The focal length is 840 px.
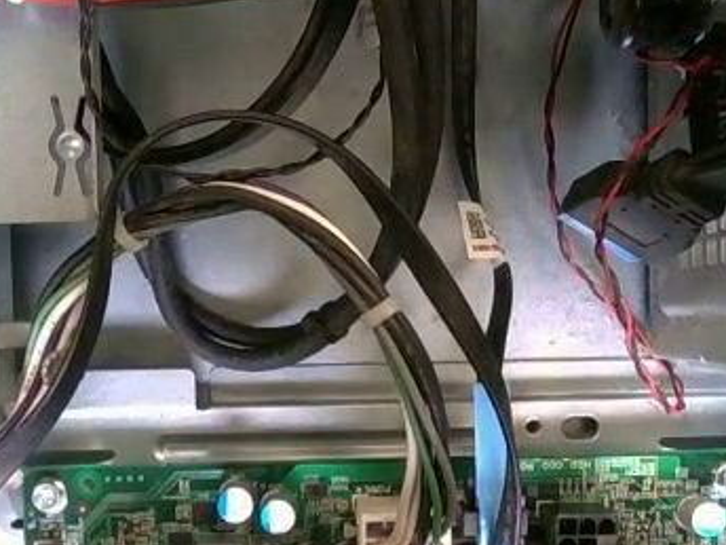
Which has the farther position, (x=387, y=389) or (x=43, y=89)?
(x=387, y=389)

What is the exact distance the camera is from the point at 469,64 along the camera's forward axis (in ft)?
0.660

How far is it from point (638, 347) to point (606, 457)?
2.9cm

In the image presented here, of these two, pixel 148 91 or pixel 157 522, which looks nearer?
pixel 157 522

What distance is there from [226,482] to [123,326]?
1.82 inches

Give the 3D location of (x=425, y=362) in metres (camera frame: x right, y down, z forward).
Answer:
(0.010, 0.015, 0.137)

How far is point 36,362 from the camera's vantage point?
0.159 m

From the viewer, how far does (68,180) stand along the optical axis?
14.5 cm

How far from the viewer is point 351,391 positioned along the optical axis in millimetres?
200

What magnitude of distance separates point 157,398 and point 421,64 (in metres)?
0.097

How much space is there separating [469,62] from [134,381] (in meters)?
0.107

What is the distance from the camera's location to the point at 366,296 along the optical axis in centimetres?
13.5

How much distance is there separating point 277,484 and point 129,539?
3.6 cm

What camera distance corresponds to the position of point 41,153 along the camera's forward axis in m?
0.145

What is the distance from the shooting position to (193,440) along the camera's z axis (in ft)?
0.630

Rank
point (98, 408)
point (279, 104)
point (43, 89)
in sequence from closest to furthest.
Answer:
point (43, 89)
point (279, 104)
point (98, 408)

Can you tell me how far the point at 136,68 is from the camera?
20.4cm

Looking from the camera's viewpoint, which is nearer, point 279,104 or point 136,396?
point 279,104

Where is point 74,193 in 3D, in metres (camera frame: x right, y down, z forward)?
(-0.050, -0.013, 0.145)

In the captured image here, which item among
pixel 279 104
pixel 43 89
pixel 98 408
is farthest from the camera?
pixel 98 408

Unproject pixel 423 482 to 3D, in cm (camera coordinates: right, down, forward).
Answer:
(1.1, 3.7, 14.5)

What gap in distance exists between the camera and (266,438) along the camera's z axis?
19.3 centimetres

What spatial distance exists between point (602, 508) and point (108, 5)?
14.7 cm
